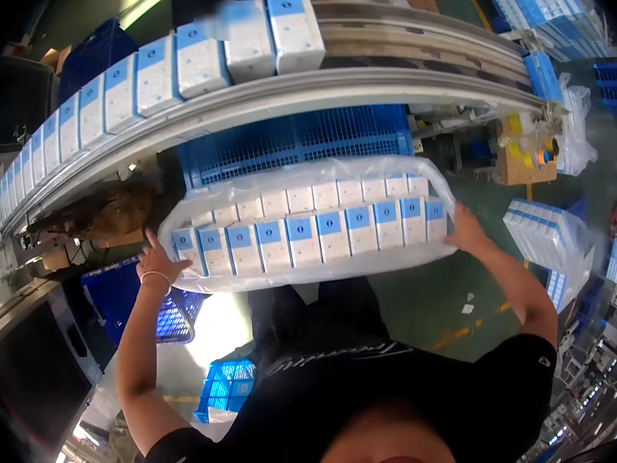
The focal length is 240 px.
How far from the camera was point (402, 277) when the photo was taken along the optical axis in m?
1.607

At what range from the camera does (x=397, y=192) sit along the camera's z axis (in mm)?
601

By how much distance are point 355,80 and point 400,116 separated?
0.476 meters

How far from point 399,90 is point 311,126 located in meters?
0.407

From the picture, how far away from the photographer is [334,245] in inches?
20.65

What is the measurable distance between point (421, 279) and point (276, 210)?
4.635 ft

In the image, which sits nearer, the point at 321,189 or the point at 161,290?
the point at 161,290

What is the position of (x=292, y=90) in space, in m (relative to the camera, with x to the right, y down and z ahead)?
(-0.027, -0.230, 0.337)

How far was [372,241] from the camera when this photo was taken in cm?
52.9

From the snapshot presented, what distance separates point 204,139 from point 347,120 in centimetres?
47.4

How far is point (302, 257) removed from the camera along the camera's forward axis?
52.5cm

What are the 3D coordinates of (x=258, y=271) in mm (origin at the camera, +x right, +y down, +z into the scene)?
(-113, 90, 518)

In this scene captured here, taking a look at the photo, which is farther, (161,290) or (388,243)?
(388,243)

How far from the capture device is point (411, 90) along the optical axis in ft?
1.158

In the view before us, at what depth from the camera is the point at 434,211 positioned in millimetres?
523

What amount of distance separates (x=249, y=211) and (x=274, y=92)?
318 mm

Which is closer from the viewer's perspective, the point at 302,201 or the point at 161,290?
the point at 161,290

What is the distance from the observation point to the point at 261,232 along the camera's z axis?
50.8 centimetres

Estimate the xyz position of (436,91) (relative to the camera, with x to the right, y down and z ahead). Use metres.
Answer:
(0.250, -0.277, 0.357)

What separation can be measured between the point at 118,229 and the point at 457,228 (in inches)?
46.64

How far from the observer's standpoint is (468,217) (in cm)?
46.0
